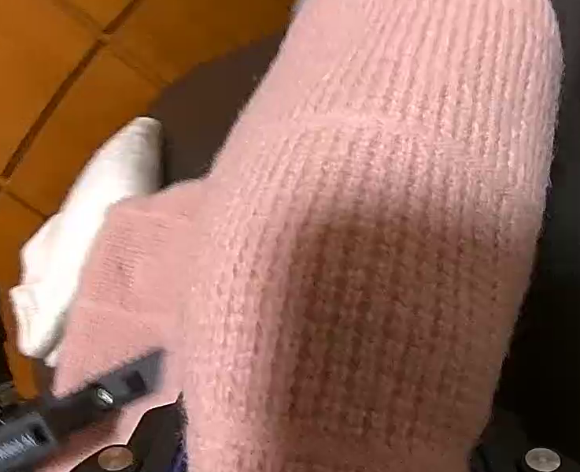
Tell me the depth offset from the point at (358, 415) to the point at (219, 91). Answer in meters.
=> 0.511
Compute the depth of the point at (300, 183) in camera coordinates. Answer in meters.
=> 0.080
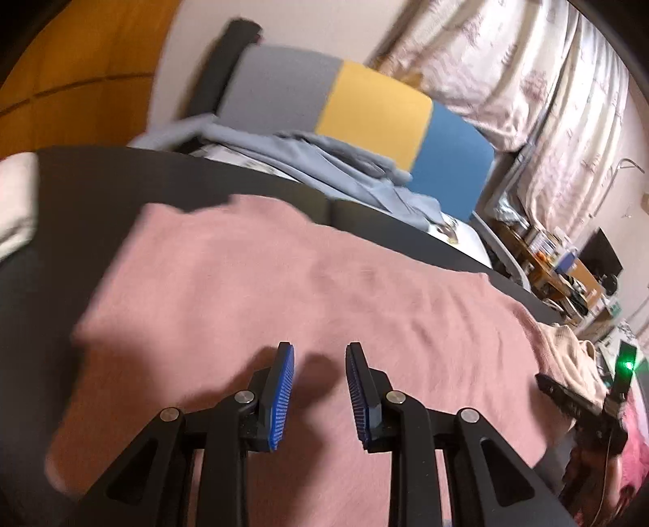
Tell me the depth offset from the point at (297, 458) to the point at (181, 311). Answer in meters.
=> 0.029
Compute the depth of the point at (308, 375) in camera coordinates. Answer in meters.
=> 0.132
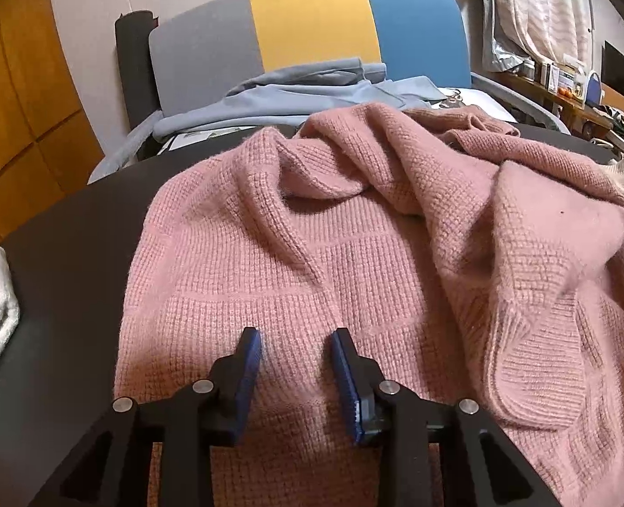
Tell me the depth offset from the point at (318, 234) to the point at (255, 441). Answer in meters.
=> -0.076
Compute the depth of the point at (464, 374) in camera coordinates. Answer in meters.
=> 0.101
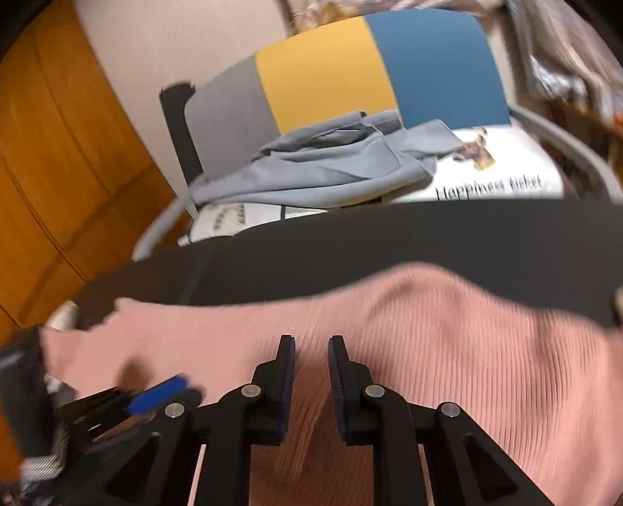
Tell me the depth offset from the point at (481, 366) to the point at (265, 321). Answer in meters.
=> 0.069
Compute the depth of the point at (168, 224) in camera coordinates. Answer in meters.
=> 0.733
